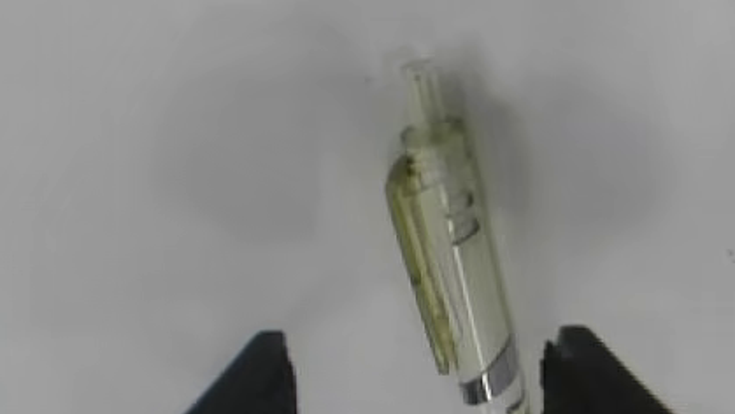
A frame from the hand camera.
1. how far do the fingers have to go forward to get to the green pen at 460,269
0.027 m
